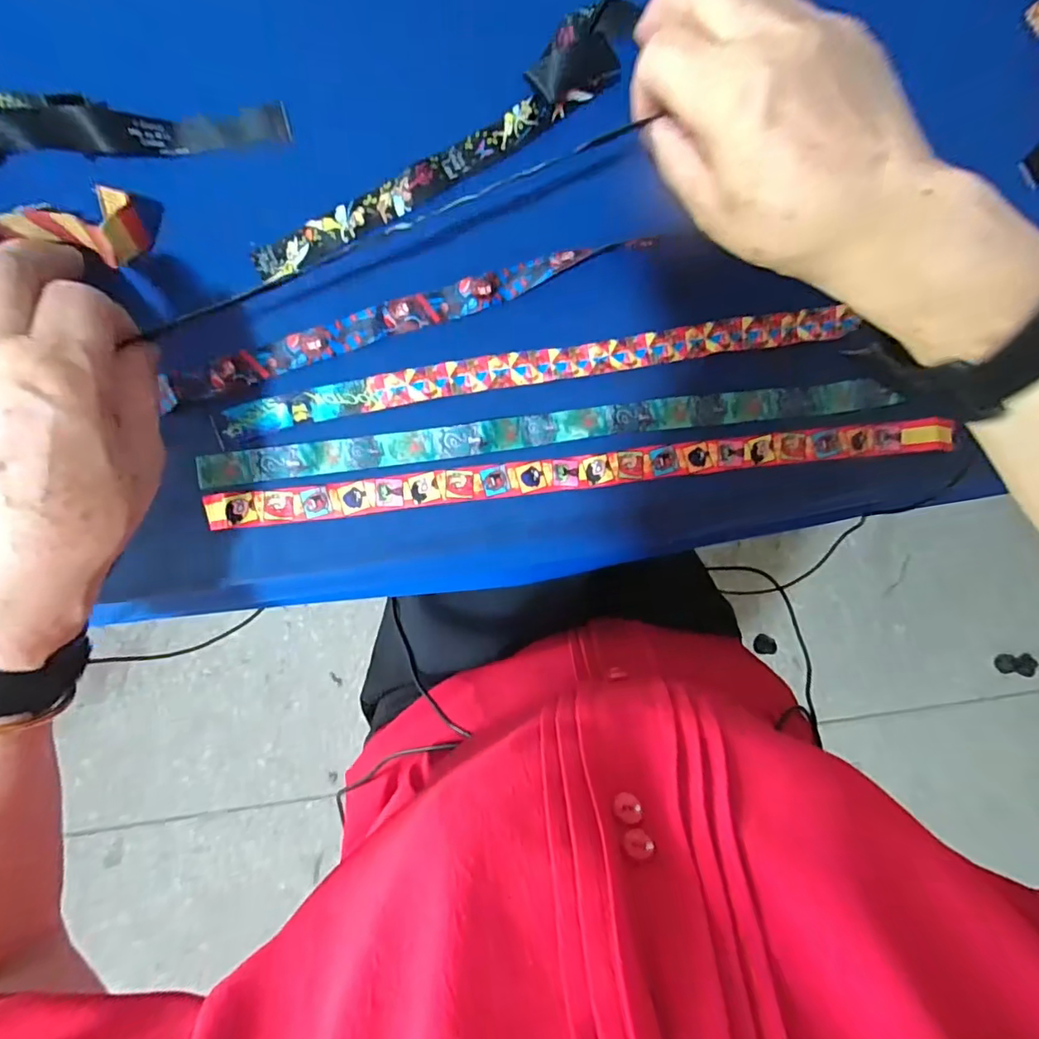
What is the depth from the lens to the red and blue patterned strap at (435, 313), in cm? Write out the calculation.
Edges: (161, 401), (652, 237)
True size across the line of sight ≈ 30.7 cm
Apparent size = √((652 − 161)² + (401 − 237)²) = 518 px
Focal length ≈ 540 px
Distance = focal length × true size / apparent size = 540 × 30.7 / 518 = 32.0 cm
